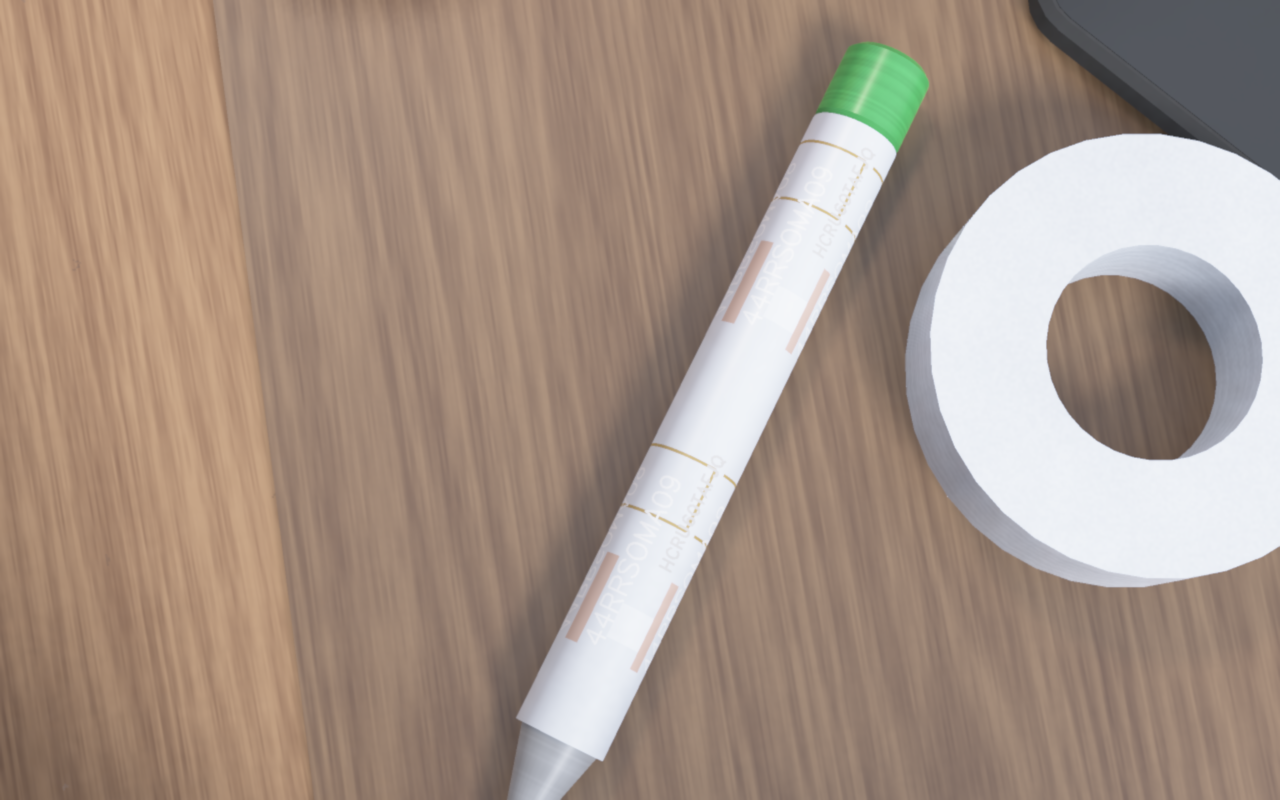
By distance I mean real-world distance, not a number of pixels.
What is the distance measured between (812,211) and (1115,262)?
0.157ft

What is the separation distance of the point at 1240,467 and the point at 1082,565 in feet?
0.088

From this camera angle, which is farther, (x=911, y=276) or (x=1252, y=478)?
(x=911, y=276)

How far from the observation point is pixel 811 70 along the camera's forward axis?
295 millimetres

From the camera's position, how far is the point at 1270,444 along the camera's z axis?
269mm

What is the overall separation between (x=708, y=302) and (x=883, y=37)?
52 millimetres

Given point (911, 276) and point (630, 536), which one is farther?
point (911, 276)

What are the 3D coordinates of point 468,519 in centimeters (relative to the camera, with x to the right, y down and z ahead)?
(-2.6, 1.8, 28.0)

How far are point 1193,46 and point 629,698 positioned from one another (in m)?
0.133

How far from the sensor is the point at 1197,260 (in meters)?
0.275

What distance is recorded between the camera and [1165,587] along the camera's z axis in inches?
11.19

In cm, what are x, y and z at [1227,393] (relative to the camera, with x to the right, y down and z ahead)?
(9.0, -0.1, 28.4)

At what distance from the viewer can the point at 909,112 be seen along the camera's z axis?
28.3cm

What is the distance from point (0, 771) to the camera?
0.272 meters

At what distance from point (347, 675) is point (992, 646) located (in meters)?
0.097

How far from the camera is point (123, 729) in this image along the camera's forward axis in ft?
0.899

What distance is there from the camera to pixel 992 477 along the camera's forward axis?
26.6 cm

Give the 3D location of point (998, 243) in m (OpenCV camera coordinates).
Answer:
(0.052, -0.023, 0.272)

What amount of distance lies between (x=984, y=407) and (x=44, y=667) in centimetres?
14.3

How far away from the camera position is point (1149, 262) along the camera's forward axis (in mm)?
282
